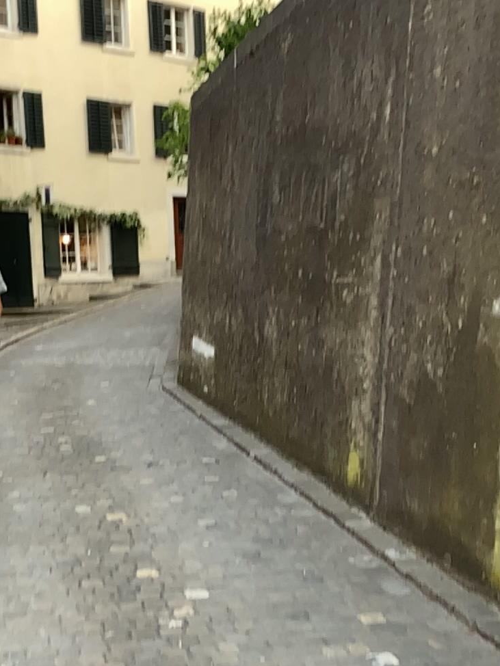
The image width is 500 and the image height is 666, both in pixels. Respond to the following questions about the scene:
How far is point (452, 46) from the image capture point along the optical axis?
4.92m

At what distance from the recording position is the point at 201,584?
14.9 feet

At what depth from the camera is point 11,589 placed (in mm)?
4424

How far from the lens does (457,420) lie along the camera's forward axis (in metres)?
4.66

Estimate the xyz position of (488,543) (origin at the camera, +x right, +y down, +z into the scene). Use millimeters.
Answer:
(936, 829, 4318)

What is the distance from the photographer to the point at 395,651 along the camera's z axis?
3.83 meters

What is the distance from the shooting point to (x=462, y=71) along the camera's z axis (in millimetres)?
4803

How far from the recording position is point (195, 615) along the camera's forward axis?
13.7 feet

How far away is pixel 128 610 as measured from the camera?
166 inches

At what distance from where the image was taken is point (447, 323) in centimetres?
482
